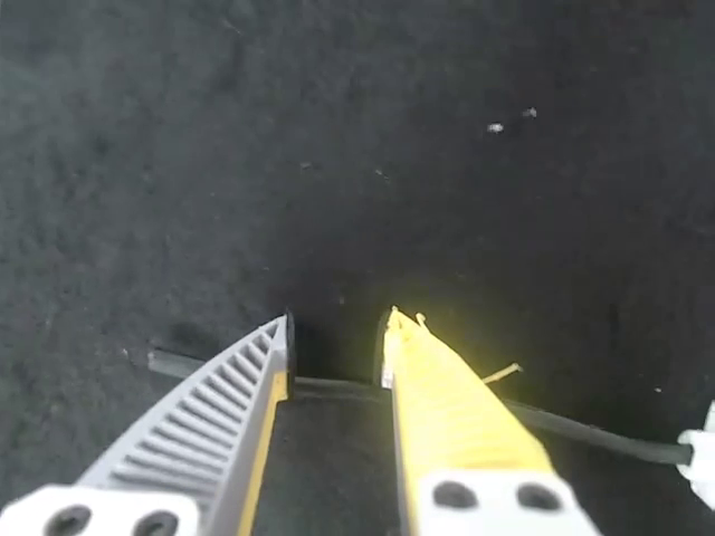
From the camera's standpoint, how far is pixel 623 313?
0.121 meters

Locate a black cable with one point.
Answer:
(592, 438)

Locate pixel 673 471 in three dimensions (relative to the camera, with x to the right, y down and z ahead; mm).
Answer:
(82, 53, 127)

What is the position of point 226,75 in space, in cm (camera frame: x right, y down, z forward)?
(-2.6, -4.1, 11.2)

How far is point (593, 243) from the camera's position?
11.9 cm

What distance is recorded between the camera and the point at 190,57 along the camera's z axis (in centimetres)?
11.1

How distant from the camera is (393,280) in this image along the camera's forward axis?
11.8 centimetres

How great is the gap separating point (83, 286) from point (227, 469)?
5.9 centimetres

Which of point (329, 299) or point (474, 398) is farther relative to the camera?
point (329, 299)

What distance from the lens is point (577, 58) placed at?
115mm

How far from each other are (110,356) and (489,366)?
0.088 meters

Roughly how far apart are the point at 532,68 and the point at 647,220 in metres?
0.044

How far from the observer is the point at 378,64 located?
113 millimetres

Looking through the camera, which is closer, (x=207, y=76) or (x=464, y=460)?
(x=464, y=460)

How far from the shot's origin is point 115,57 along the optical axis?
0.111 m

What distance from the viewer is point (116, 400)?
0.118 m

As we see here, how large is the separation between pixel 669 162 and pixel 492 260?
47 millimetres
